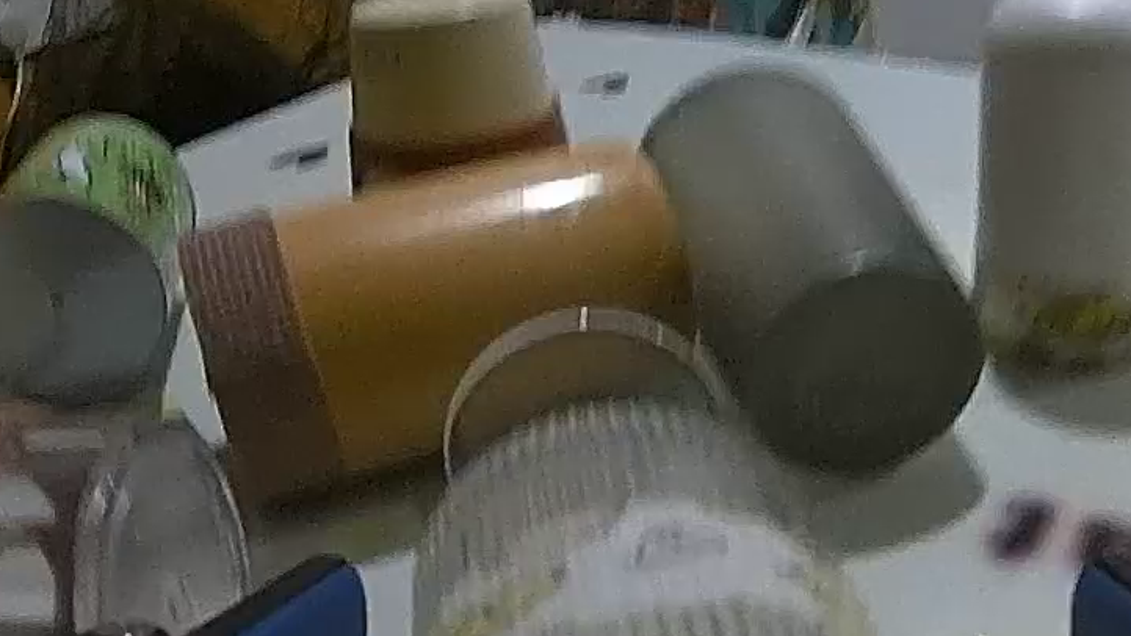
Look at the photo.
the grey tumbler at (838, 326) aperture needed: 2.4 inches.
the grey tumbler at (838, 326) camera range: 10.5 inches.
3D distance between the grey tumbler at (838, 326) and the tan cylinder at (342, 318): 4.6 inches.
